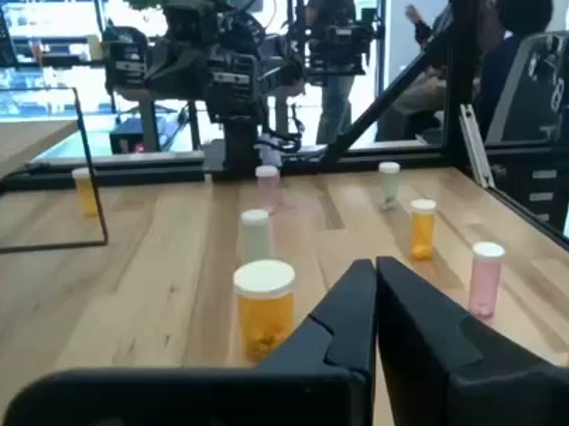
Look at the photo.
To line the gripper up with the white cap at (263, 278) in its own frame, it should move 5.9 cm to the left and 11.2 cm down.
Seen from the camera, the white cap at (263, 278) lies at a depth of 33.2 cm.
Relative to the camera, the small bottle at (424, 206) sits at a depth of 48.3 cm.
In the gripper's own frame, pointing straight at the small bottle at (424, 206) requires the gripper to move down.
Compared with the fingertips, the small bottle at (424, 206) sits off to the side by 8.9 cm to the right.
